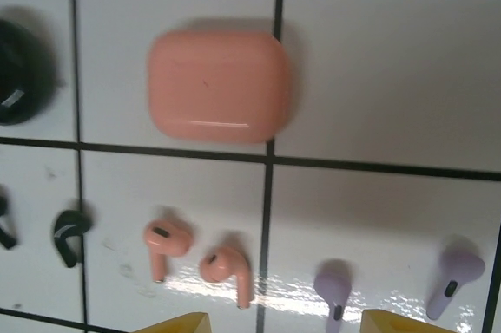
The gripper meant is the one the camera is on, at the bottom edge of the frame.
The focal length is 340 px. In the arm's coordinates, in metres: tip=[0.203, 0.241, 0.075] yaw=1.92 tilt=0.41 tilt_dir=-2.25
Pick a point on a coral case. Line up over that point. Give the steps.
Coral case: at (219, 84)
Where the gripper would land: (315, 260)
Gap right in the image ≈ -0.034 m
Gap up in the image ≈ 0.076 m
Image right, in the arm's axes = (cos(yaw), sin(yaw)) = (cos(1.92), sin(1.92)) = (-0.342, 0.940)
Image up, in the arm's axes = (-sin(yaw), cos(yaw)) = (-0.940, -0.342)
Move = gap right × image right + gap up × image up = -0.034 × (-0.342, 0.940) + 0.076 × (-0.940, -0.342) = (-0.060, -0.058) m
Goal = tip + move = (0.203, 0.241) + (-0.060, -0.058) = (0.143, 0.183) m
Length of the move = √((-0.060)² + (-0.058)²) = 0.083 m
Lined up already (within 0.02 m)? 0.083 ≥ 0.02, so no
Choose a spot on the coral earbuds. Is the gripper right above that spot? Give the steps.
Coral earbuds: at (165, 246)
Where the gripper would land: (315, 260)
Gap right in the image ≈ -0.069 m
Gap up in the image ≈ 0.007 m
Image right, in the arm's axes = (cos(yaw), sin(yaw)) = (cos(1.92), sin(1.92)) = (-0.342, 0.940)
Image up, in the arm's axes = (-sin(yaw), cos(yaw)) = (-0.940, -0.342)
Move = gap right × image right + gap up × image up = -0.069 × (-0.342, 0.940) + 0.007 × (-0.940, -0.342) = (0.017, -0.067) m
Goal = tip + move = (0.203, 0.241) + (0.017, -0.067) = (0.220, 0.174) m
Length of the move = √(0.017² + (-0.067)²) = 0.069 m
Lined up (within 0.02 m)? 0.069 ≥ 0.02, so no
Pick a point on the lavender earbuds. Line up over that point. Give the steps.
Lavender earbuds: at (332, 290)
Where the gripper would land: (315, 260)
Gap right in the image ≈ 0.008 m
Gap up in the image ≈ -0.013 m
Image right, in the arm's axes = (cos(yaw), sin(yaw)) = (cos(1.92), sin(1.92)) = (-0.342, 0.940)
Image up, in the arm's axes = (-sin(yaw), cos(yaw)) = (-0.940, -0.342)
Move = gap right × image right + gap up × image up = 0.008 × (-0.342, 0.940) + (-0.013) × (-0.940, -0.342) = (0.009, 0.012) m
Goal = tip + move = (0.203, 0.241) + (0.009, 0.012) = (0.212, 0.253) m
Length of the move = √(0.009² + 0.012²) = 0.015 m
Lined up already (within 0.02 m)? 0.015 < 0.02, so yes
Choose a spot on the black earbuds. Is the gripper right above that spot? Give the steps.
Black earbuds: at (69, 235)
Where the gripper would land: (315, 260)
Gap right in the image ≈ -0.124 m
Gap up in the image ≈ 0.011 m
Image right, in the arm's axes = (cos(yaw), sin(yaw)) = (cos(1.92), sin(1.92)) = (-0.342, 0.940)
Image up, in the arm's axes = (-sin(yaw), cos(yaw)) = (-0.940, -0.342)
Move = gap right × image right + gap up × image up = -0.124 × (-0.342, 0.940) + 0.011 × (-0.940, -0.342) = (0.032, -0.120) m
Goal = tip + move = (0.203, 0.241) + (0.032, -0.120) = (0.235, 0.121) m
Length of the move = √(0.032² + (-0.120)²) = 0.124 m
Lined up (within 0.02 m)? 0.124 ≥ 0.02, so no
